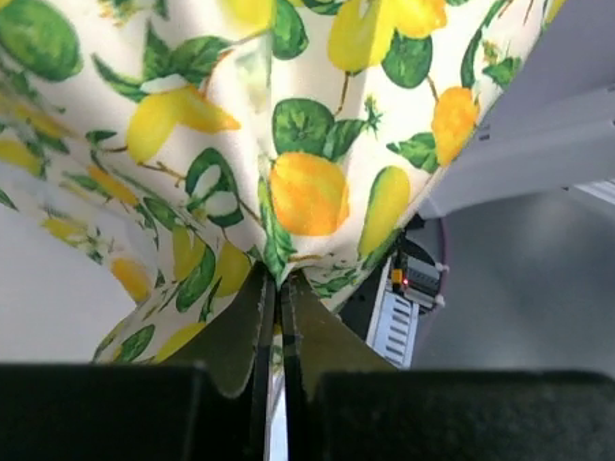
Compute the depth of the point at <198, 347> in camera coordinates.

Approximately 8.9 centimeters

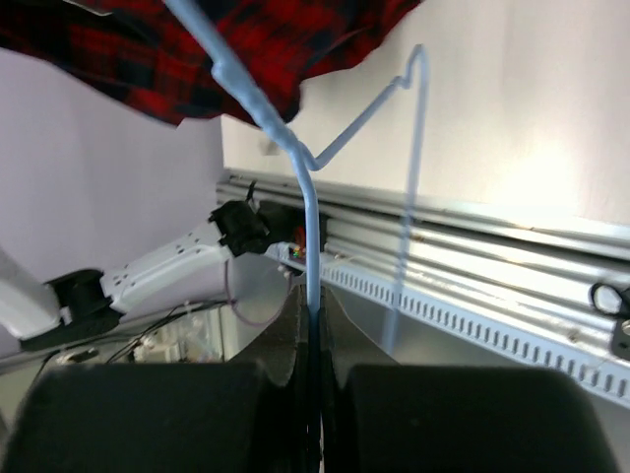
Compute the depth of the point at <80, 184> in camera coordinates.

Approximately 74.9 centimeters

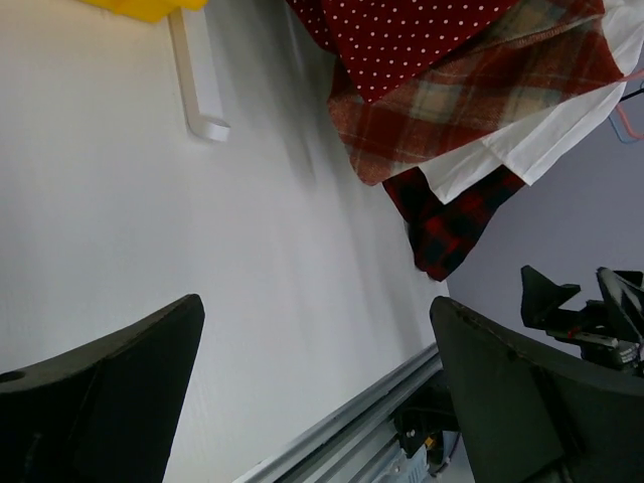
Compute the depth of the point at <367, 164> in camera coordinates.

Approximately 43.6 centimeters

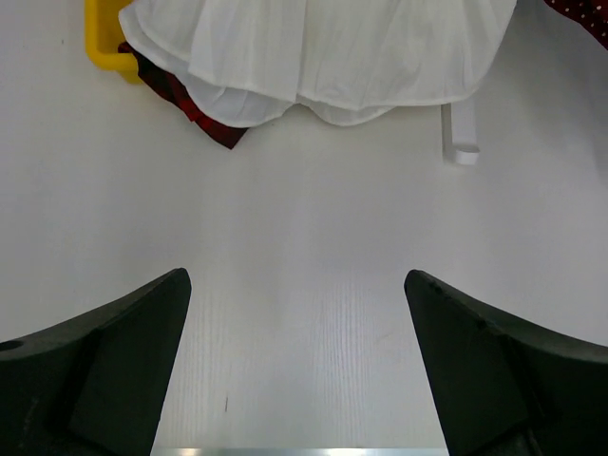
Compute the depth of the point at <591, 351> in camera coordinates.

Approximately 7.2 centimeters

